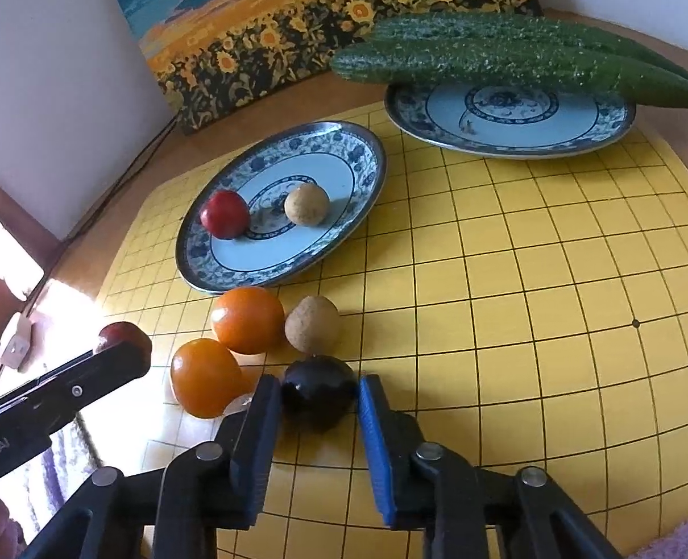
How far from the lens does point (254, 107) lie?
37.2cm

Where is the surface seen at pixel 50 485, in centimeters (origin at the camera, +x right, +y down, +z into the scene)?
(-20.4, 14.3, 14.5)

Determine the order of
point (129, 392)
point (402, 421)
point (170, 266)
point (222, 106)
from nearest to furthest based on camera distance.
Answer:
1. point (402, 421)
2. point (129, 392)
3. point (170, 266)
4. point (222, 106)

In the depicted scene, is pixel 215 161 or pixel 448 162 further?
pixel 215 161

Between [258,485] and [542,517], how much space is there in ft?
0.20

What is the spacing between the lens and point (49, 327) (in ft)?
0.96

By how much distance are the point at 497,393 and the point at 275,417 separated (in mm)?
78

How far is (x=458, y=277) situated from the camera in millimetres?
147

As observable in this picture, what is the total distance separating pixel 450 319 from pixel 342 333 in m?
0.05

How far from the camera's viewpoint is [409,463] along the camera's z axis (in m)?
0.07

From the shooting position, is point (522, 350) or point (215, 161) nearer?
point (522, 350)

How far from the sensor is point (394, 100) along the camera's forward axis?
22.0 centimetres

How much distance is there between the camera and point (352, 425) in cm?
12.6

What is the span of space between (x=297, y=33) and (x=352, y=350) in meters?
0.37

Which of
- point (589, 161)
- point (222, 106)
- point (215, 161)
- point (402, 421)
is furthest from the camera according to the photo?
point (222, 106)

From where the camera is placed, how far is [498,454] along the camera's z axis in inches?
3.96

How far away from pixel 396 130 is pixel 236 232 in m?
0.13

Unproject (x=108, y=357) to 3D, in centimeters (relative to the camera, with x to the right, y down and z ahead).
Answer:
(-10.3, 3.3, 12.5)

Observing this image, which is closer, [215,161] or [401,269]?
[401,269]

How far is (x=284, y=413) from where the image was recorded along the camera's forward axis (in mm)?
122

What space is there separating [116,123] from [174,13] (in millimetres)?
205

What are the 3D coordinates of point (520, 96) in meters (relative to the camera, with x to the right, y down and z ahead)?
(0.124, -0.127, 0.196)

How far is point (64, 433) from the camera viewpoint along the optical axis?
171mm
